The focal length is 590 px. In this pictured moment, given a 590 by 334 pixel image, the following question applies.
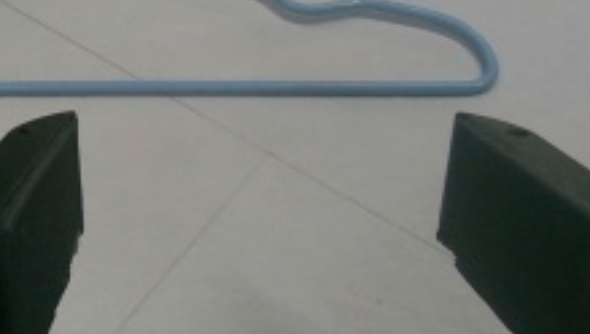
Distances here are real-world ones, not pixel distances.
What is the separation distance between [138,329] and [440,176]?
99mm

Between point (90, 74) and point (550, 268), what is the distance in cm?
17.3

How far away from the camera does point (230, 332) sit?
0.159 m

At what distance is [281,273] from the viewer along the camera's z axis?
0.168m

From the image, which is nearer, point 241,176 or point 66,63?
point 241,176

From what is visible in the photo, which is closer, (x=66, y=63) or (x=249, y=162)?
(x=249, y=162)

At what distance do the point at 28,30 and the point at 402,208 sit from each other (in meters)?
0.158

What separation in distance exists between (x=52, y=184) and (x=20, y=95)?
5.67 inches

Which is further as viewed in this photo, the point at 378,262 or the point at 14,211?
the point at 378,262

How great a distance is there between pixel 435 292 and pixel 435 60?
3.28 inches

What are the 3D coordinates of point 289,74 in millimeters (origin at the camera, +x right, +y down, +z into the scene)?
(-2, -33, 207)

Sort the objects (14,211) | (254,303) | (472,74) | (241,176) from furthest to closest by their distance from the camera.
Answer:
(472,74) → (241,176) → (254,303) → (14,211)

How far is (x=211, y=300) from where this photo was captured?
6.45 inches

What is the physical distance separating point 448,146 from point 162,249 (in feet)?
0.306

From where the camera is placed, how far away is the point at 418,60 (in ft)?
0.687

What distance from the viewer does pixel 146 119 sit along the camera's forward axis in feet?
0.646

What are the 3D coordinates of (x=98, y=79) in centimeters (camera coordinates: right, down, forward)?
(-7.2, -3.2, 20.7)

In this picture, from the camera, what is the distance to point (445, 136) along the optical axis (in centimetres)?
19.3

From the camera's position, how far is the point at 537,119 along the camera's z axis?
19.6cm

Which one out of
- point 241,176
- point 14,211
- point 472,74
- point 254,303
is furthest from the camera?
point 472,74

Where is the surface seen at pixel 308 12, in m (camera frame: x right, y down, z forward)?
(0.005, -0.058, 0.220)

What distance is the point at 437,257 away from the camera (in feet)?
0.563

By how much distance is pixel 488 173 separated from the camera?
3.56 inches
